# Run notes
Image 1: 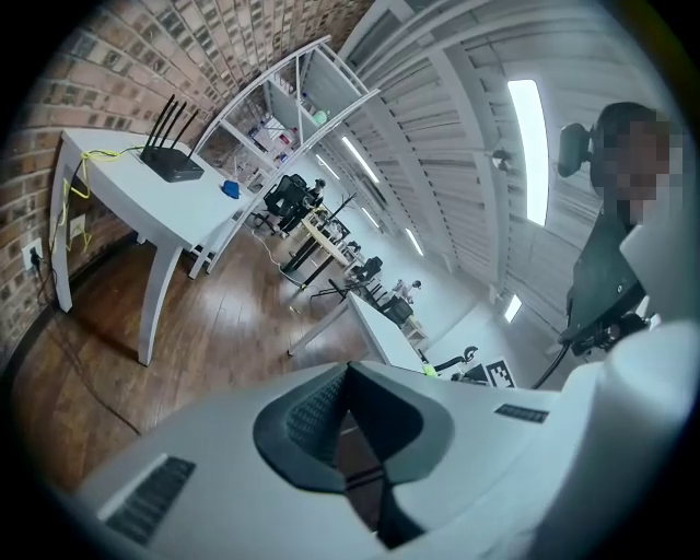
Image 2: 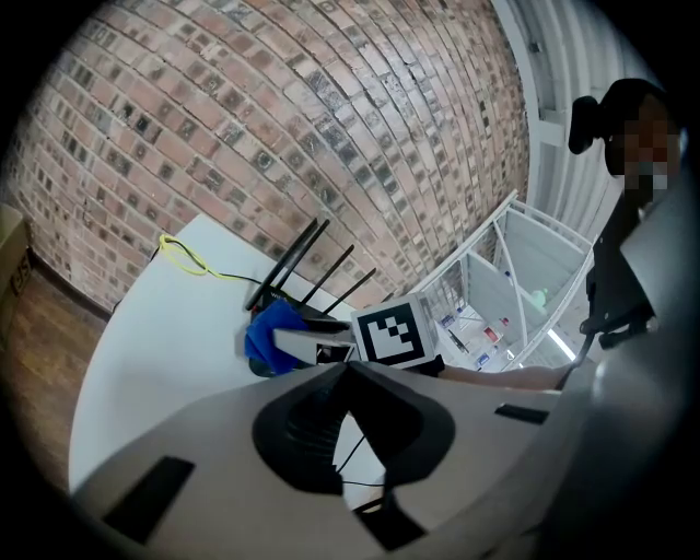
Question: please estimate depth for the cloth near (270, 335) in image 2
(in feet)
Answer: 0.7 feet

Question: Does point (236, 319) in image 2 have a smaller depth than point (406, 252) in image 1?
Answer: Yes

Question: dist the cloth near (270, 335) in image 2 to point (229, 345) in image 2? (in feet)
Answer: 0.3 feet

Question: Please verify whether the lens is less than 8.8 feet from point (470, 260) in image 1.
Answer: No

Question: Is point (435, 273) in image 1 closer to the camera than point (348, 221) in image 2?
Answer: No

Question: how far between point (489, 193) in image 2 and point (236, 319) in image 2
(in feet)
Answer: 4.1 feet

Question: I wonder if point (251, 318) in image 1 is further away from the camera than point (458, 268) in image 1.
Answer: No

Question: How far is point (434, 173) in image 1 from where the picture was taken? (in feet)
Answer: 8.6 feet

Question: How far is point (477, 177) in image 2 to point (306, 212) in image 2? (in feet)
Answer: 2.8 feet

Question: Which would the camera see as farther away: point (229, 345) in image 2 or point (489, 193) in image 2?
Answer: Point (489, 193) in image 2

